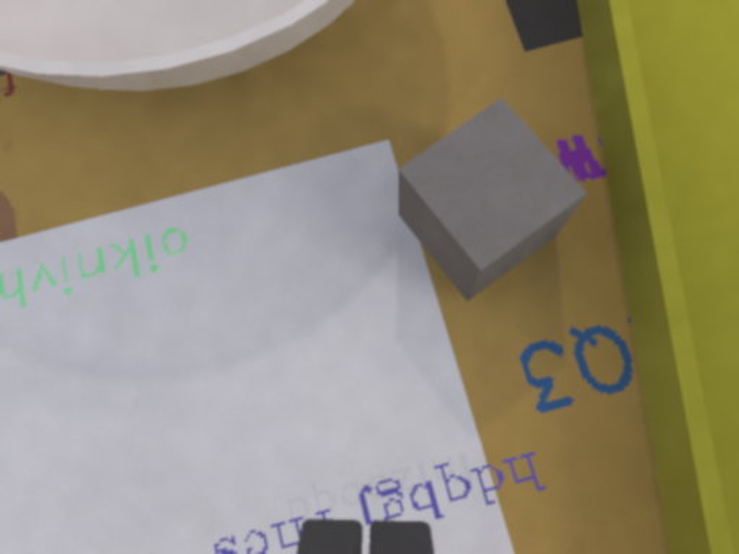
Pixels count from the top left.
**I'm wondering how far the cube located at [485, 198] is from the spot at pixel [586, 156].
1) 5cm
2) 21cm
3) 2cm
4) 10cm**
1) 5cm

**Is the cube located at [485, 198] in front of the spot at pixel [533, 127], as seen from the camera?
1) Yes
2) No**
1) Yes

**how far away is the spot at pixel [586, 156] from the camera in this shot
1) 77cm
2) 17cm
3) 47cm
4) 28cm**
2) 17cm

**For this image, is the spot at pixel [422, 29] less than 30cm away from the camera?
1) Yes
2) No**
1) Yes

